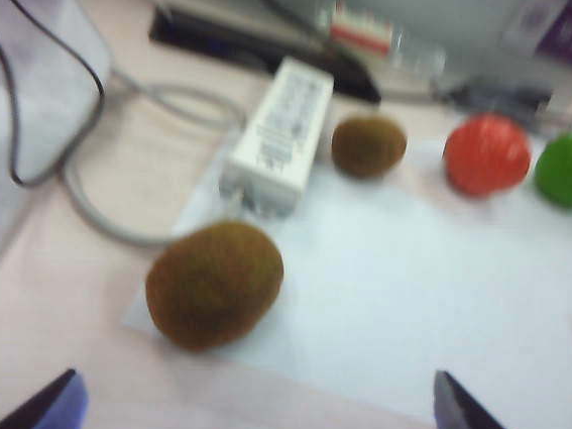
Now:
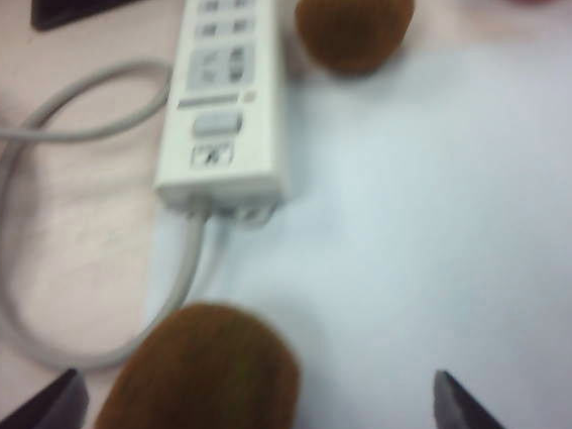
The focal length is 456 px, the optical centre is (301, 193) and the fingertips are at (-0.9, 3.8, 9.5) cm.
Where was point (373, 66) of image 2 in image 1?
[365, 177]
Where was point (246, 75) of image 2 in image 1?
[300, 138]
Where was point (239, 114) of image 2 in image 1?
[291, 154]
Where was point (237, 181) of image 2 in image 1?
[278, 185]
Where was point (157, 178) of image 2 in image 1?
[233, 156]
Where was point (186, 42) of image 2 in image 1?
[269, 102]
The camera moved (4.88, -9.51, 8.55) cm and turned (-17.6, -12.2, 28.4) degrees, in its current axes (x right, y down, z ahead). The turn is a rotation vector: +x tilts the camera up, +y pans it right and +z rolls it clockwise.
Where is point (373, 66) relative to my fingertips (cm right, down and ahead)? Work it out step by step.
Match in image 1: (365, 177)
Lens distortion: small
Without the rotation = (365, 177) rotated by (17.6, 12.2, -28.4) degrees = (419, -28)
Disparity in y = -28 − 66 = -94 px
Pixels from centre = -28 − 193 = -221 px
Depth = (focal length × move down − pixels from centre × move ahead) / disparity = (456 × (-9.51) − (-221) × 8.55) / (-94) = (-4336.56 − (-1889.55)) / (-94) = -2447.01 / (-94) = 26.0 cm
Right of the camera = (x − centre x) × depth / focal length = (373 − 301) × 26.0 / 456 = 4.1 cm
Down from the camera = (y − centre y) × depth / focal length = (66 − 193) × 26.0 / 456 = -7.2 cm
Offset = (right, down, depth) − fingertips = (4.1, -7.2, 26.0) − (-0.9, 3.8, 9.5) = (5.0, -11.0, 16.5) cm
Would closing now pinch that exact spot? no
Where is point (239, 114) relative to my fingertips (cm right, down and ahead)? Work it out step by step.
Match in image 1: (291, 154)
Lens distortion: small
Without the rotation = (291, 154) rotated by (17.6, 12.2, -28.4) degrees = (333, -6)
Disparity in y = -6 − 114 = -120 px
Pixels from centre = -6 − 193 = -199 px
Depth = (focal length × move down − pixels from centre × move ahead) / disparity = (456 × (-9.51) − (-199) × 8.55) / (-120) = (-4336.56 − (-1701.45)) / (-120) = -2635.11 / (-120) = 22.0 cm
Right of the camera = (x − centre x) × depth / focal length = (239 − 301) × 22.0 / 456 = -3.0 cm
Down from the camera = (y − centre y) × depth / focal length = (114 − 193) × 22.0 / 456 = -3.8 cm
Offset = (right, down, depth) − fingertips = (-3.0, -3.8, 22.0) − (-0.9, 3.8, 9.5) = (-2.1, -7.6, 12.5) cm
Would closing now pinch that exact spot? no
